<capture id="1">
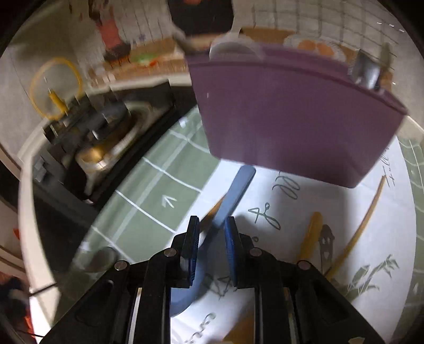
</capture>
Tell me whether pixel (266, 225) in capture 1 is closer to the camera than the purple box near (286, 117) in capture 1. no
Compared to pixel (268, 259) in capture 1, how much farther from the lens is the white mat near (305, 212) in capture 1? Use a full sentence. How much farther the white mat near (305, 212) in capture 1 is than pixel (268, 259) in capture 1 from the camera: 0.057 m.
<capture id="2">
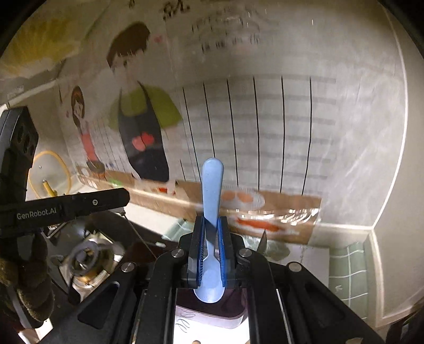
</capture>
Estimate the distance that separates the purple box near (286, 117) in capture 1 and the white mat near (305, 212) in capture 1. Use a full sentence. Going straight from the purple box near (286, 117) in capture 1 to the white mat near (305, 212) in capture 1 covers 0.085 m.
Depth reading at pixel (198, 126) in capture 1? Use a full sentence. Pixel (198, 126) in capture 1 appears at a camera distance of 0.199 m.
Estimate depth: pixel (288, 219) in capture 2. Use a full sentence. Relative to the camera, pixel (288, 219) in capture 2 sits at a depth of 0.281 m.
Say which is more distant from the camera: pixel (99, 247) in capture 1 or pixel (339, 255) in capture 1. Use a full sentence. As for pixel (99, 247) in capture 1 and pixel (339, 255) in capture 1, the farther away is pixel (99, 247) in capture 1.
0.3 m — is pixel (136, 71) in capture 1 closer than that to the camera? no
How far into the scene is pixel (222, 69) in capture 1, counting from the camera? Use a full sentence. From where the picture was taken, pixel (222, 69) in capture 1 is about 0.090 m away.
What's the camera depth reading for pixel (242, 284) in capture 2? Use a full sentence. Measured from the camera, pixel (242, 284) in capture 2 is 0.067 m away.
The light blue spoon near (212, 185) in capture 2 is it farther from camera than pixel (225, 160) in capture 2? no
